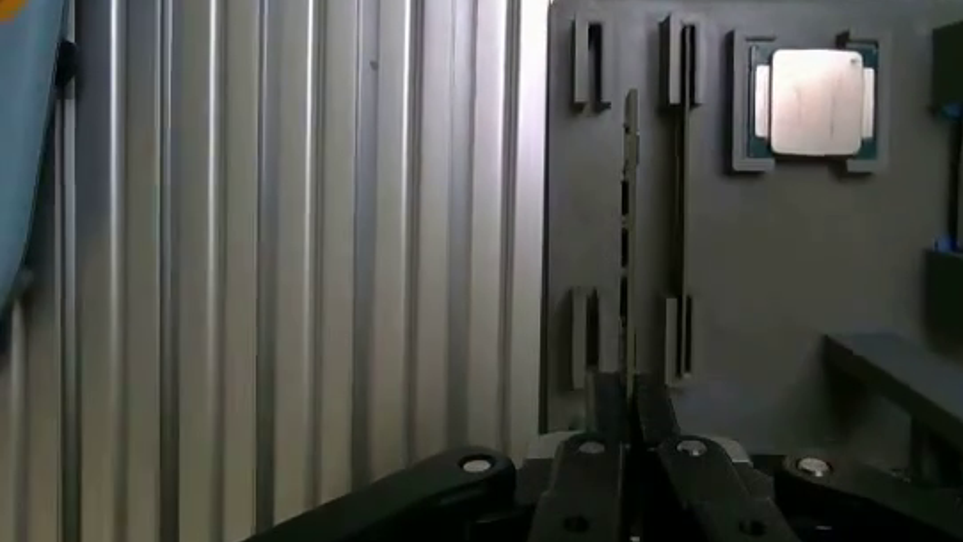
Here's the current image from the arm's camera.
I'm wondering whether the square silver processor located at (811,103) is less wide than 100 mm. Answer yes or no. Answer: Yes.
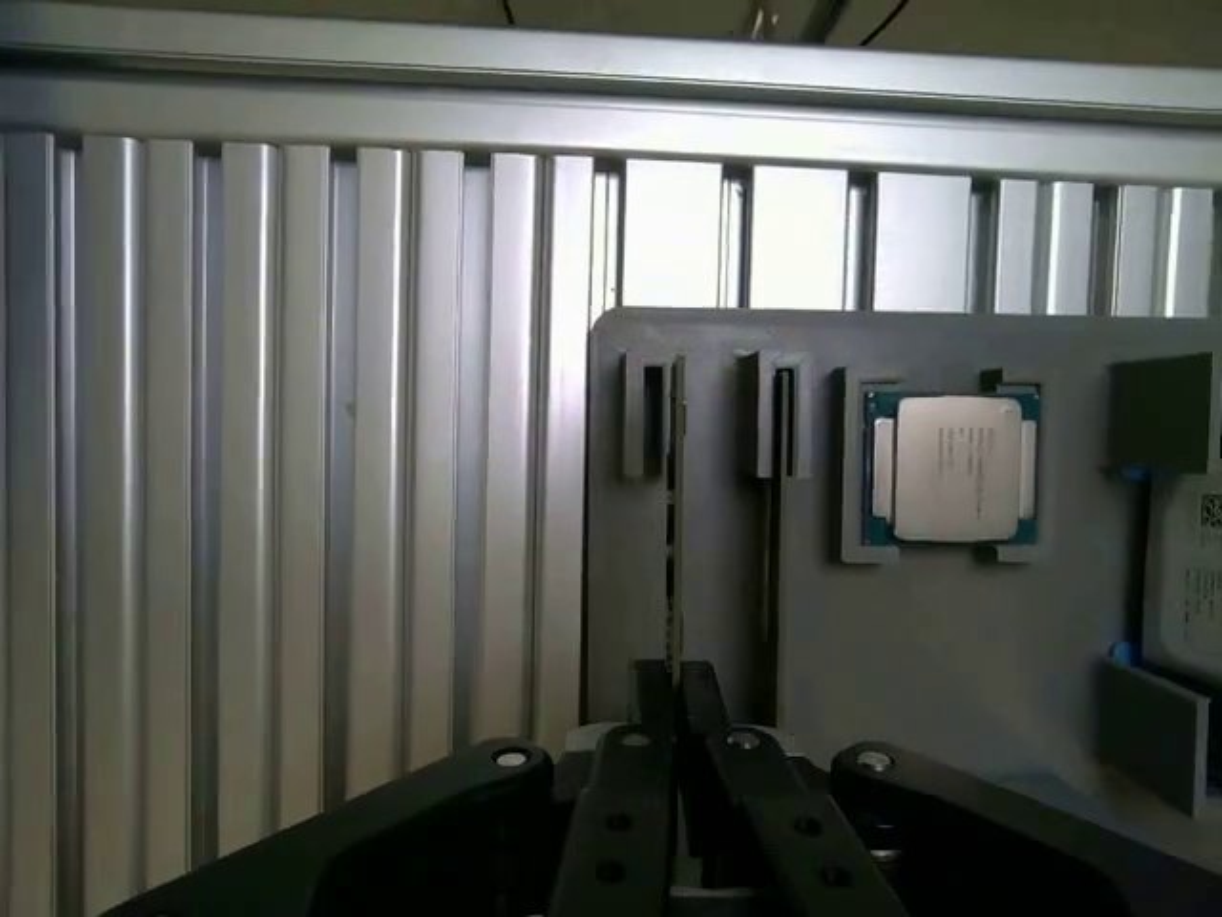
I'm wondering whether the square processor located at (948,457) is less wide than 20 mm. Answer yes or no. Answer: No.
